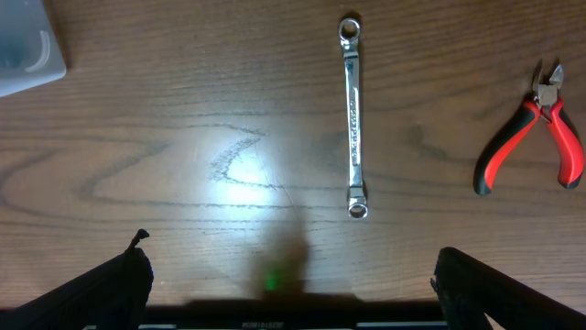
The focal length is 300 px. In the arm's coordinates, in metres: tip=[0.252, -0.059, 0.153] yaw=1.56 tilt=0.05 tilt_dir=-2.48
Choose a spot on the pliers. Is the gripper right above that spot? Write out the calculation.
Pliers: at (567, 147)
Going straight down, the gripper lands at: (298, 129)
Offset right in the image ≈ 0.210 m
Offset up in the image ≈ -0.006 m
Image right, in the arm's axes = (cos(yaw), sin(yaw)) = (cos(1.56), sin(1.56)) = (0.011, 1.000)
Image up, in the arm's axes = (-sin(yaw), cos(yaw)) = (-1.000, 0.011)
Move = offset right * image right + offset up * image up = 0.210 * (0.011, 1.000) + (-0.006) * (-1.000, 0.011) = (0.008, 0.210) m
Target = tip + move = (0.252, -0.059) + (0.008, 0.210) = (0.260, 0.151) m
Length of the move = sqrt(0.008^2 + 0.210^2) = 0.210 m
Lined up (within 0.02 m)? 0.210 >= 0.02, so no
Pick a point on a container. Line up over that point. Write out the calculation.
Container: at (28, 55)
Going straight down, the gripper lands at: (298, 129)
Offset right in the image ≈ -0.211 m
Offset up in the image ≈ 0.058 m
Image right, in the arm's axes = (cos(yaw), sin(yaw)) = (cos(1.56), sin(1.56)) = (0.011, 1.000)
Image up, in the arm's axes = (-sin(yaw), cos(yaw)) = (-1.000, 0.011)
Move = offset right * image right + offset up * image up = -0.211 * (0.011, 1.000) + 0.058 * (-1.000, 0.011) = (-0.060, -0.210) m
Target = tip + move = (0.252, -0.059) + (-0.060, -0.210) = (0.192, -0.269) m
Length of the move = sqrt((-0.060)^2 + (-0.210)^2) = 0.218 m
Lined up before the move (within 0.02 m)? 0.218 >= 0.02, so no
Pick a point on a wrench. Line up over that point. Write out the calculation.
Wrench: at (352, 115)
Going straight down, the gripper lands at: (298, 129)
Offset right in the image ≈ 0.042 m
Offset up in the image ≈ 0.014 m
Image right, in the arm's axes = (cos(yaw), sin(yaw)) = (cos(1.56), sin(1.56)) = (0.011, 1.000)
Image up, in the arm's axes = (-sin(yaw), cos(yaw)) = (-1.000, 0.011)
Move = offset right * image right + offset up * image up = 0.042 * (0.011, 1.000) + 0.014 * (-1.000, 0.011) = (-0.014, 0.042) m
Target = tip + move = (0.252, -0.059) + (-0.014, 0.042) = (0.238, -0.017) m
Length of the move = sqrt((-0.014)^2 + 0.042^2) = 0.044 m
Lined up before the move (within 0.02 m)? 0.044 >= 0.02, so no
